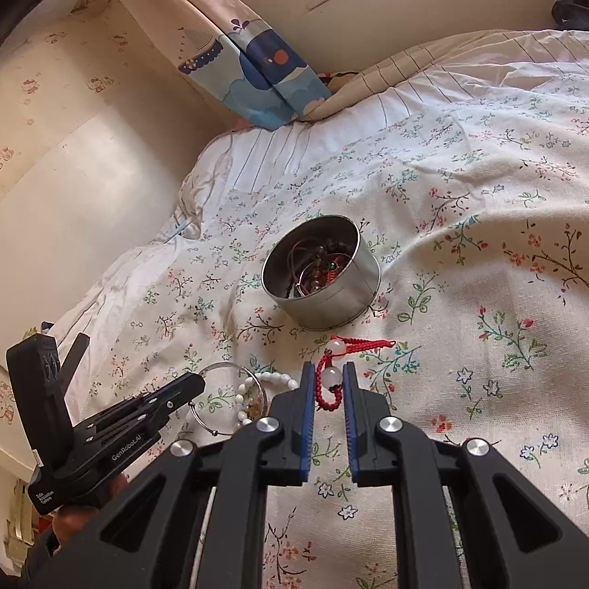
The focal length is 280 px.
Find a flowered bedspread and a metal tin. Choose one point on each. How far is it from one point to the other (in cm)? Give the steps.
Flowered bedspread: pixel (520, 207), depth ≈ 14.7 cm
Metal tin: pixel (331, 307), depth ≈ 22.3 cm
Difference in the image plane ≈ 14.4 cm
Depth difference = 22.3 - 14.7 = 7.6 cm
Total distance = √(difference in the image plane² + depth difference²) = √(14.4² + 7.6²) = 16.3 cm
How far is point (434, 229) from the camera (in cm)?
21.7
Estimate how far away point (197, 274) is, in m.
0.49
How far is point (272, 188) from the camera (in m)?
0.57
